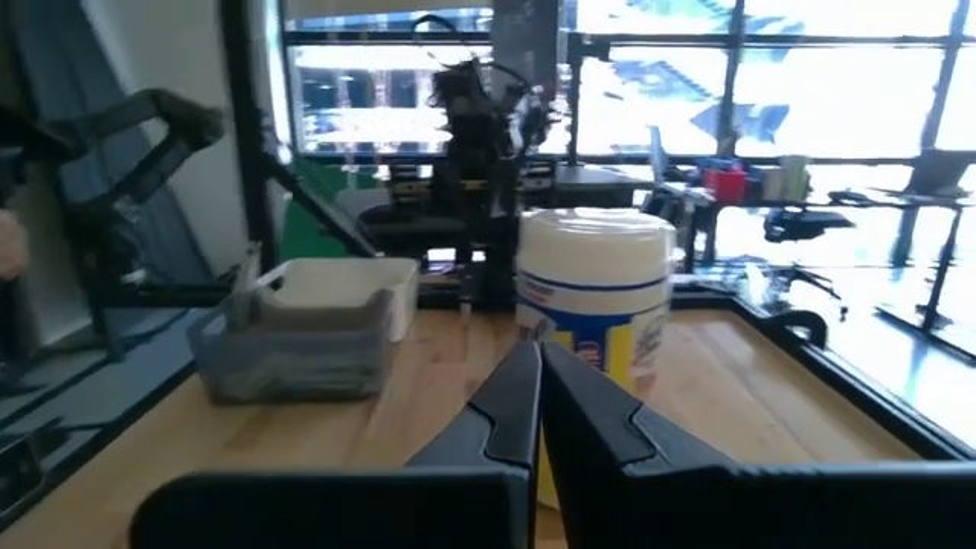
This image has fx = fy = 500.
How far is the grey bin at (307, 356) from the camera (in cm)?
48.2
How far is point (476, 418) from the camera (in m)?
0.07
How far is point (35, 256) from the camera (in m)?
2.57
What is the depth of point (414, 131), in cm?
339.1
